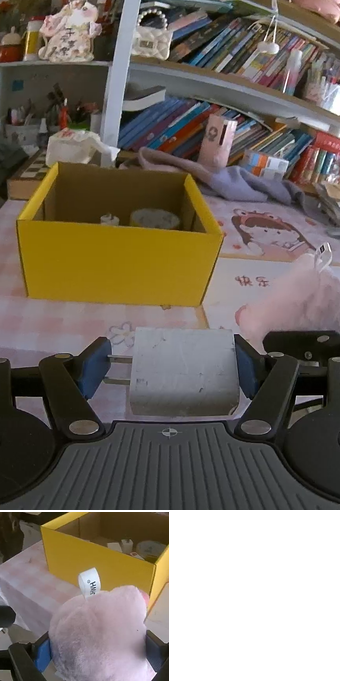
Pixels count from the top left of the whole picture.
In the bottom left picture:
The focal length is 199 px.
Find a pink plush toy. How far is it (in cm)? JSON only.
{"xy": [99, 635], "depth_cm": 10.2}
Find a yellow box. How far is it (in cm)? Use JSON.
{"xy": [102, 564], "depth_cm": 32.8}
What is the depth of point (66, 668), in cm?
10.1
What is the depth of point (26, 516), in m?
0.730
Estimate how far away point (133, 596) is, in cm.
12.2
